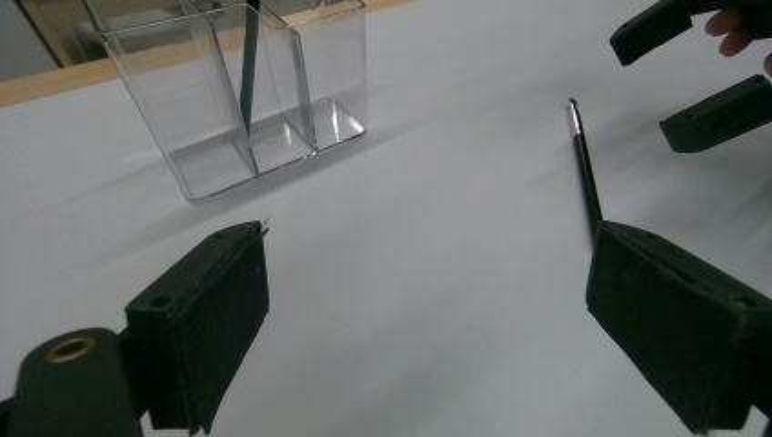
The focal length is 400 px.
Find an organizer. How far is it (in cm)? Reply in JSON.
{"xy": [244, 77], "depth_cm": 20.2}
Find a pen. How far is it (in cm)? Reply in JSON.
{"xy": [579, 141], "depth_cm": 26.9}
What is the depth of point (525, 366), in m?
0.171
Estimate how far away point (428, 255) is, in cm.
21.0
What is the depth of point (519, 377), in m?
0.168
